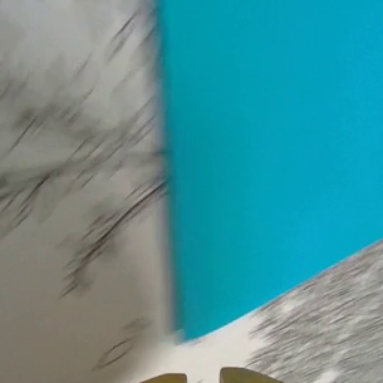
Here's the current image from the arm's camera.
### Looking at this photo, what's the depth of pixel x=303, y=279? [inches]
Roughly 4.8in from the viewpoint.

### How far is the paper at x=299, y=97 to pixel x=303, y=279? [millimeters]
About 47mm, straight-line.

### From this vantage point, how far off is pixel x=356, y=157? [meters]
Around 0.120m.

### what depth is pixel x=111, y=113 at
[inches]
Maybe 3.1in.

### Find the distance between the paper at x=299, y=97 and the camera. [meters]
0.103m, roughly.

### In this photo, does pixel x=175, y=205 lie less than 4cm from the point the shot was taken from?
No.

